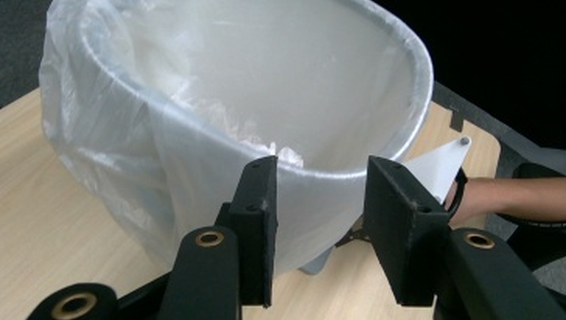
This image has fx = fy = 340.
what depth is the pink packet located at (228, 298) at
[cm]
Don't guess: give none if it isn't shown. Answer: none
Locate a thin white bag with one point. Don't guess: give none if it isn't shown. Answer: (111, 129)
What's the 3D distance the point at (230, 24) to the point at (3, 306) in cm? Answer: Around 32.3 cm.
